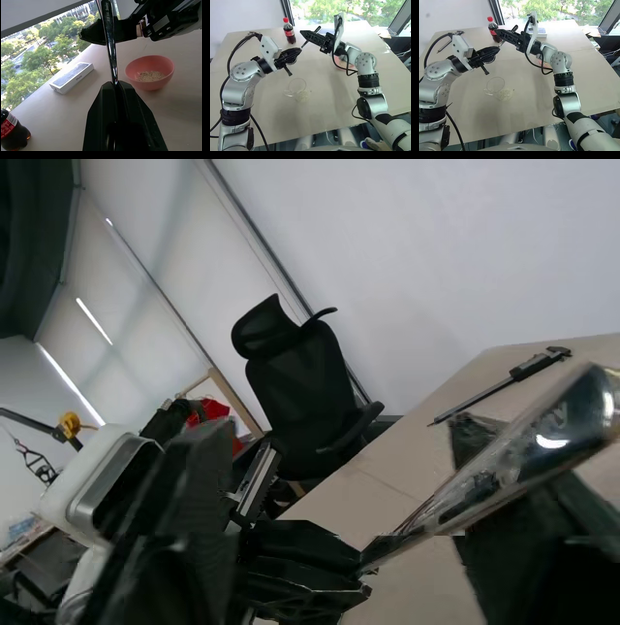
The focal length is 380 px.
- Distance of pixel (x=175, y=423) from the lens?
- 7.4 inches.
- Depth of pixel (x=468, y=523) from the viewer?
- 2.9 inches.
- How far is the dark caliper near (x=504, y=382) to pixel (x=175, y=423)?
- 21.4 inches.
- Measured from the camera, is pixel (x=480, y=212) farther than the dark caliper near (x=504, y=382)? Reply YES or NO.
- YES.
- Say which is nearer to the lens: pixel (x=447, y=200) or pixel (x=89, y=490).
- Pixel (x=89, y=490).
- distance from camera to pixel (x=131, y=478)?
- 6.1 inches.
